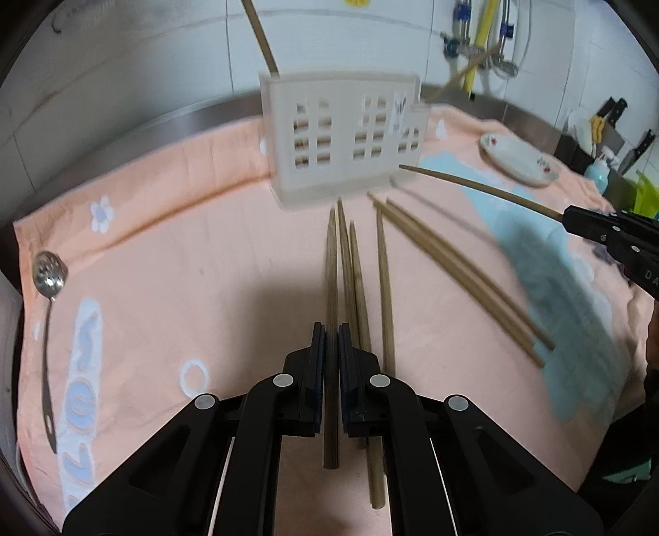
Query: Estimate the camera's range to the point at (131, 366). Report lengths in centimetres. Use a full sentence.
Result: From the lens, the point at (131, 366) is about 14.4 centimetres away.
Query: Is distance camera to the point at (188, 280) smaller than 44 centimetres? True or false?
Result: True
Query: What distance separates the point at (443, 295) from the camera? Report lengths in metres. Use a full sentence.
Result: The camera sees the point at (443, 295) at a depth of 0.197 metres.
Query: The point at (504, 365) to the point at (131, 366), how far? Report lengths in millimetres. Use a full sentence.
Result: The real-world distance between the point at (504, 365) and the point at (131, 366) is approximately 295 millimetres.
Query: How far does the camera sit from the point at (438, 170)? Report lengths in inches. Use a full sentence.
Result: Looking through the camera, the point at (438, 170) is about 13.6 inches away.
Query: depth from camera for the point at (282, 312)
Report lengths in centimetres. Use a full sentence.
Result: From the lens, the point at (282, 312) is about 18.5 centimetres away.
